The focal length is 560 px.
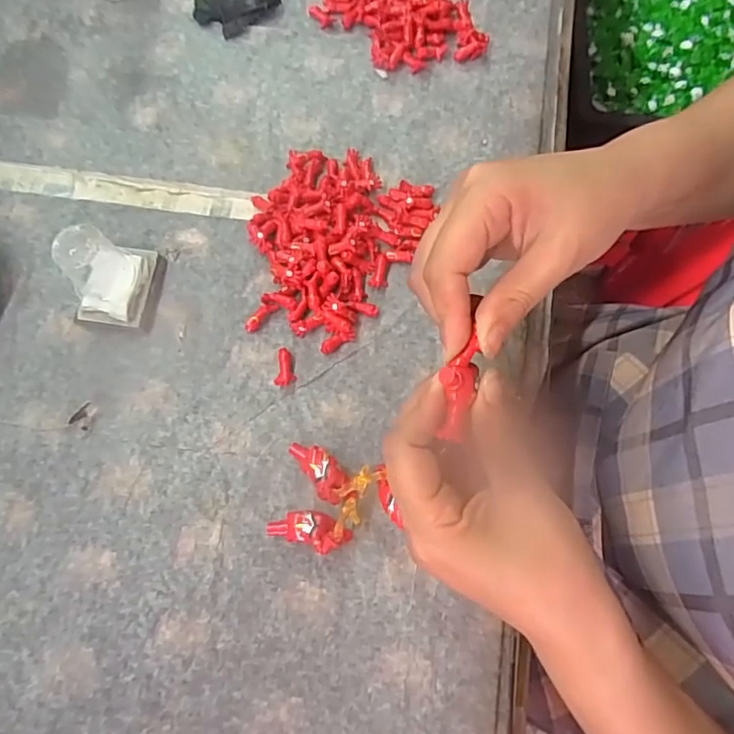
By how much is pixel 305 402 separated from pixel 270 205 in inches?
4.99

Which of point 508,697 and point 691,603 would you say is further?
point 508,697

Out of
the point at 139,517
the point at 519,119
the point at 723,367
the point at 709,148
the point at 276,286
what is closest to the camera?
the point at 723,367

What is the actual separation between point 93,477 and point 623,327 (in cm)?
36.7

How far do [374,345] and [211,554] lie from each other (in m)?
0.146

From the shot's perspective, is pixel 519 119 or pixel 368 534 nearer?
pixel 368 534

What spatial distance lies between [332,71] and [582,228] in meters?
0.249

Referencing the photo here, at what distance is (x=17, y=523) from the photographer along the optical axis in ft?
0.976

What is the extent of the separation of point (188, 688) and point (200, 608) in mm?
37

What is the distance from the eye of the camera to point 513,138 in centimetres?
37.2

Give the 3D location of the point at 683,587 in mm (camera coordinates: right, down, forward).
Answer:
(141, 98, 247)

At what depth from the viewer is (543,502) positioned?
0.220 m

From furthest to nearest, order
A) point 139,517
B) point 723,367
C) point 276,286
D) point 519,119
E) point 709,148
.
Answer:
point 519,119
point 276,286
point 139,517
point 709,148
point 723,367

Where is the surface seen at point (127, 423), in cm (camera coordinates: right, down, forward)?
(-13.6, 3.2, 31.4)

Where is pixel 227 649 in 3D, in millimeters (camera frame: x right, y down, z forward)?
(-70, 143, 281)

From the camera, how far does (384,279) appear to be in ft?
1.112

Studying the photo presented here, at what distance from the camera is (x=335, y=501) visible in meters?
0.294

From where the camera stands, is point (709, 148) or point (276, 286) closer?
point (709, 148)

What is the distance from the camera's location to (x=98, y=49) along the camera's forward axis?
38.8cm

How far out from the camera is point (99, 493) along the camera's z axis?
0.995 feet

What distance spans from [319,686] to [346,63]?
39.0 cm

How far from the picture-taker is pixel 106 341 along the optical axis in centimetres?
32.8

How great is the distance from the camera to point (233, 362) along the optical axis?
326mm
